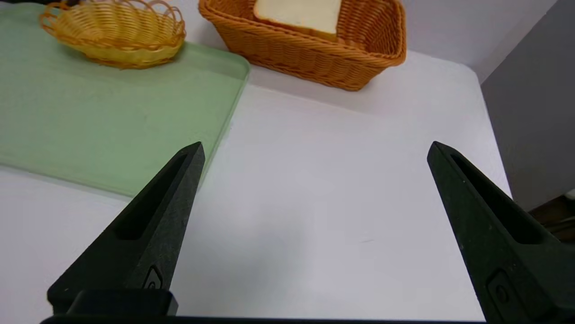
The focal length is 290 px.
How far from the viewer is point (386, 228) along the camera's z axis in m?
0.34

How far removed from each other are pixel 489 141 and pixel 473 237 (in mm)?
445

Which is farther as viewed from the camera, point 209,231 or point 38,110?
point 38,110

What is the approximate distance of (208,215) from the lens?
31.4cm

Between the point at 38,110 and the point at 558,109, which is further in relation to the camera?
the point at 558,109

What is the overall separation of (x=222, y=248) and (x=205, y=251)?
0.67 inches

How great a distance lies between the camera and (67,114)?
0.36 meters

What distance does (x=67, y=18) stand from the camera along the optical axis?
400mm

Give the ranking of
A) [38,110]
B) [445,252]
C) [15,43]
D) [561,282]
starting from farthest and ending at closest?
[15,43], [38,110], [445,252], [561,282]

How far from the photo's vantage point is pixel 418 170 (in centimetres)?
39.3

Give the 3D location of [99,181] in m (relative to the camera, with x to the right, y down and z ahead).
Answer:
(-0.208, 0.019, 0.315)

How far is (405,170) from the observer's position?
39.0 centimetres

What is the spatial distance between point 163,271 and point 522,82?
81.6 cm

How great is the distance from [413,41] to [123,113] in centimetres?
50.8

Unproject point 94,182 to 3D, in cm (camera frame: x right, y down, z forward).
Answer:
(-21.2, 1.9, 31.3)

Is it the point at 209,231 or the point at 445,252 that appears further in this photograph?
the point at 445,252

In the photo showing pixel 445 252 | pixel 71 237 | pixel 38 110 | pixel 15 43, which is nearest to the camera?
pixel 71 237

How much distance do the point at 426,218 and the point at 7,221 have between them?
44.4cm

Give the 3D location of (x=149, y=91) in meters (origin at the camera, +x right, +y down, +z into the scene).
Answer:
(-0.193, -0.099, 0.398)

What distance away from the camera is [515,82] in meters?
0.65

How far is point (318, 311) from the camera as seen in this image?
276 mm

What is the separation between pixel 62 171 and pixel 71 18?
23.7 cm

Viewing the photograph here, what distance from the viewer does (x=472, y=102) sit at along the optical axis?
498 mm
